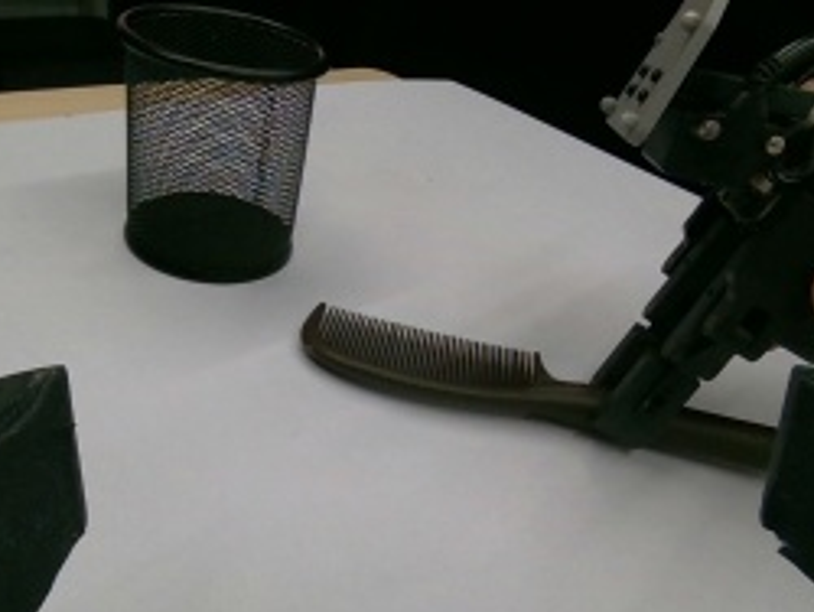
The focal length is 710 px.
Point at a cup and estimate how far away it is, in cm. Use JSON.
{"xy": [213, 122], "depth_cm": 28.4}
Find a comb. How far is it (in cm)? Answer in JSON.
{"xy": [447, 369], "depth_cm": 30.2}
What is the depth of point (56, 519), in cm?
8.5
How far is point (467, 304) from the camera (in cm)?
36.6
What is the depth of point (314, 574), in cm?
21.9
